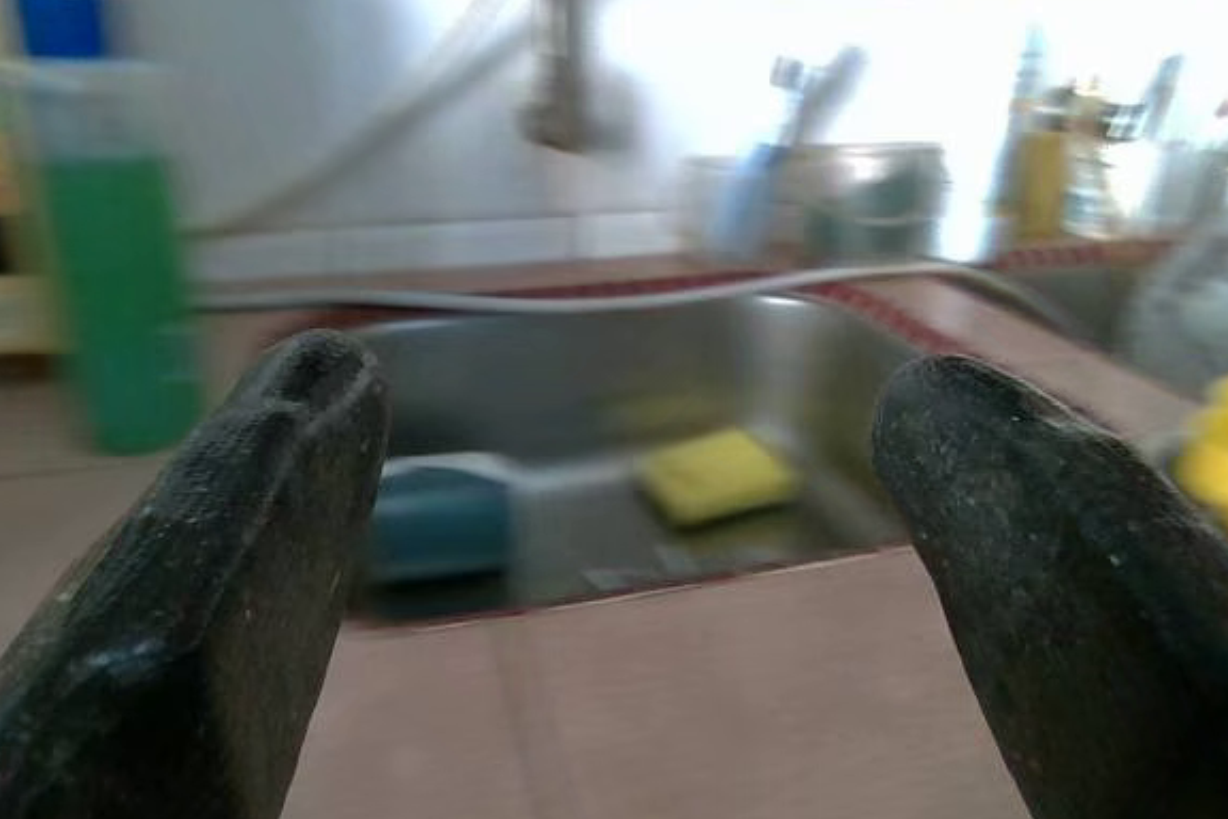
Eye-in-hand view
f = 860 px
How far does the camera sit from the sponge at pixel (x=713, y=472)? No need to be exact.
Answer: It's about 63 cm away.
